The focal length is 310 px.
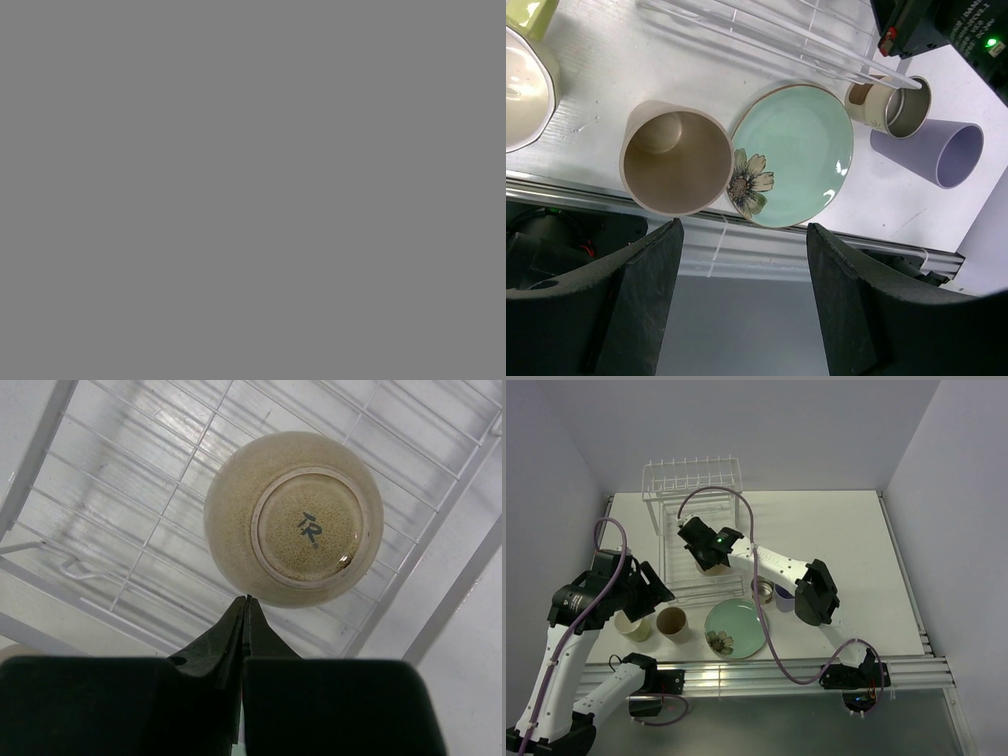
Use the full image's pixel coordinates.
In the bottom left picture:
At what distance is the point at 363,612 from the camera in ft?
0.925

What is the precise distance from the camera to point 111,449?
0.783 ft

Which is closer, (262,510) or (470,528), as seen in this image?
(262,510)

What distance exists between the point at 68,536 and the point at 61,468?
0.053 m

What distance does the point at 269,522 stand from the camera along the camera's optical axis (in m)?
0.144

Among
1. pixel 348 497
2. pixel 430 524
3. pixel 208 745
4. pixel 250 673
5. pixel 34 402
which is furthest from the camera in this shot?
pixel 430 524

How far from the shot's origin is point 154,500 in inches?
9.80

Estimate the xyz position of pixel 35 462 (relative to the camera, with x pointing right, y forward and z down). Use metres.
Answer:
(-0.172, 0.236, -0.081)

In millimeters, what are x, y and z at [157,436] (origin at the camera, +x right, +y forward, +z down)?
(-78, 239, -102)

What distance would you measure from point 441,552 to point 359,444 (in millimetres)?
122

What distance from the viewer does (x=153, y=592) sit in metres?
0.264

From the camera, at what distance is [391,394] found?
0.806 ft

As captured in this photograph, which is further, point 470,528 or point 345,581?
point 470,528

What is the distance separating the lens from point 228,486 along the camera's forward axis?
15.2cm

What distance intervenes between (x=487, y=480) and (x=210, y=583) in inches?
10.10

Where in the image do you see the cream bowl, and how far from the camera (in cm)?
(294, 517), 14.3 cm

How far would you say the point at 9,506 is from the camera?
0.793 feet

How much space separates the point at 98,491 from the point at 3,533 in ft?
0.278
